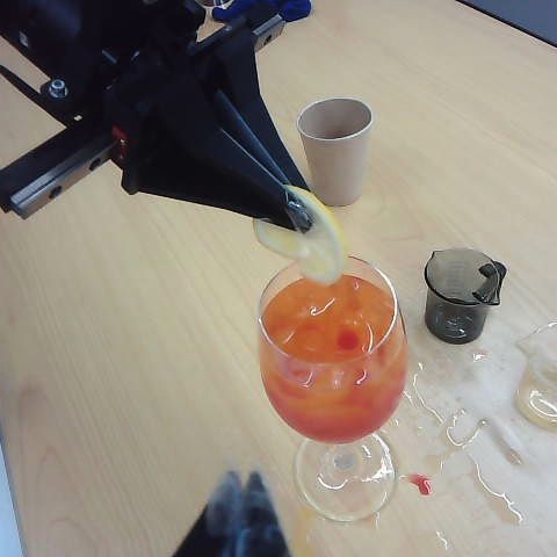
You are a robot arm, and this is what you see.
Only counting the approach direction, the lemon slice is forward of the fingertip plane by six inches.
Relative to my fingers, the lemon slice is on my right.
